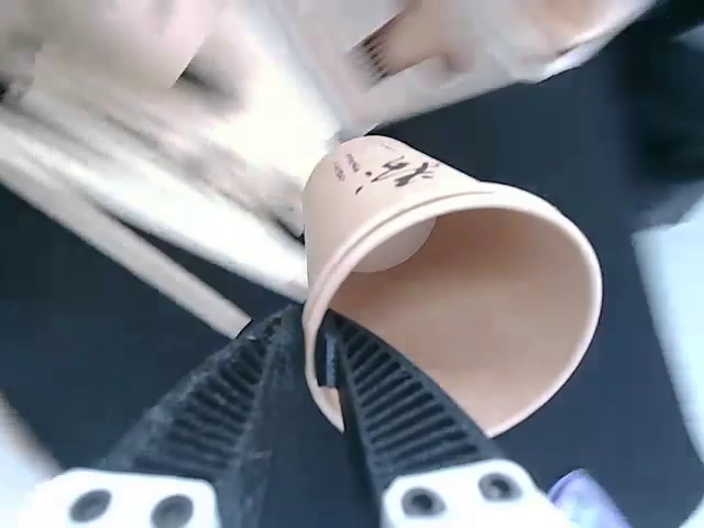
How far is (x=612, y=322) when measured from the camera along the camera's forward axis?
16.97 inches

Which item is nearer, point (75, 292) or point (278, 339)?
point (278, 339)

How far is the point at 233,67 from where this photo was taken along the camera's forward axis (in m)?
0.305

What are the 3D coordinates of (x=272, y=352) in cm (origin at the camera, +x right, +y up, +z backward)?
(-1.7, -2.2, -11.5)

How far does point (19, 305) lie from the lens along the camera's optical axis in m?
0.256

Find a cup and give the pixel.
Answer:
[473,286]

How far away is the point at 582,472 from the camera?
39.2 cm

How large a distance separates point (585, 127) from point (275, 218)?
334 millimetres

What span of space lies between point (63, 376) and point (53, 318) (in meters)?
0.031

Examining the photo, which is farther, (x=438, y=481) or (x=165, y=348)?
(x=165, y=348)

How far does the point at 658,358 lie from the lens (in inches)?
17.79

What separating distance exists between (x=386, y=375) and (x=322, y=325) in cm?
2.7

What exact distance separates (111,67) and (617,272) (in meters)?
0.436

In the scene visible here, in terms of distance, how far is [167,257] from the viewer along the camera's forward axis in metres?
0.292

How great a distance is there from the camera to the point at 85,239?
272mm

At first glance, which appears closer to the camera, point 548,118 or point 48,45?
point 48,45

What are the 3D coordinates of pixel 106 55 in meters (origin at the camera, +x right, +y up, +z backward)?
(-0.130, 0.109, -0.272)

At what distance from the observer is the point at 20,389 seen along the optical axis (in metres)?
0.255
